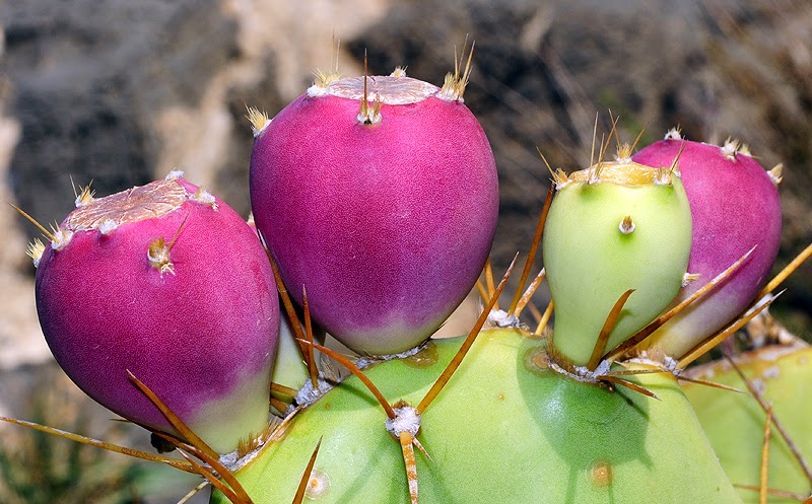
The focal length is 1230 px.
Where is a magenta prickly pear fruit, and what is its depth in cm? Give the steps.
Position in the image: (377, 206)
Endpoints: (354, 78), (399, 350)
Size in the image = sqrt((399 - 354)^2 + (350 - 78)^2) = 276 px
Physical size ≈ 5.9 cm
Distance = focal length * physical size / size in the image = 1230 * 5.9 / 276 = 26.3 cm
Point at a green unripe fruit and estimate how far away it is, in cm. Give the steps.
Position in the image: (613, 252)
Endpoints: (574, 363), (644, 166)
Size in the image = sqrt((644 - 574)^2 + (363 - 166)^2) = 209 px
Physical size ≈ 4.3 cm
Distance = focal length * physical size / size in the image = 1230 * 4.3 / 209 = 25.3 cm
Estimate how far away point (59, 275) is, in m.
0.248
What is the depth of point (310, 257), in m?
0.264
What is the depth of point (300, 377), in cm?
28.8
